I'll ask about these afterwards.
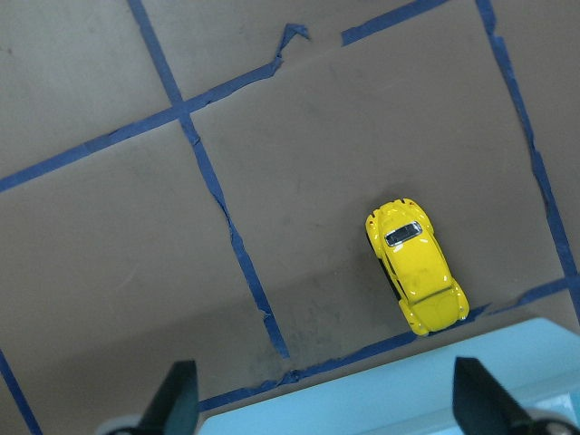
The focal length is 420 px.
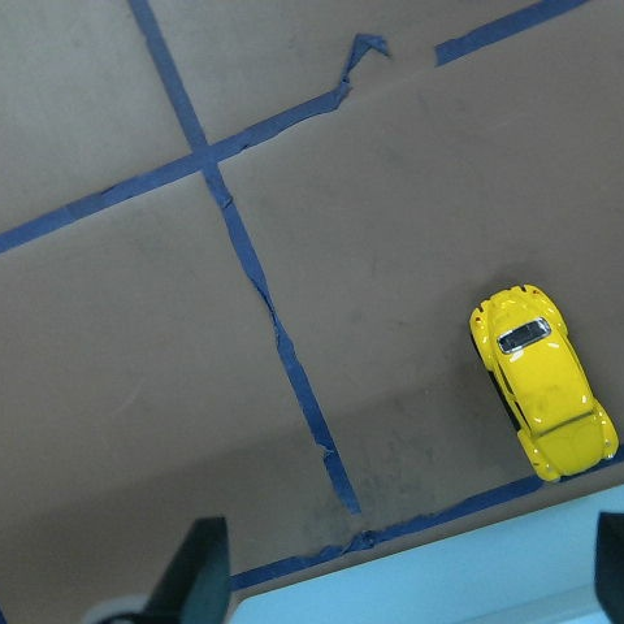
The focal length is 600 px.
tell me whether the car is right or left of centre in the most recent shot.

right

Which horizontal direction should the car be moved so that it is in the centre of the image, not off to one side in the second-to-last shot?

left

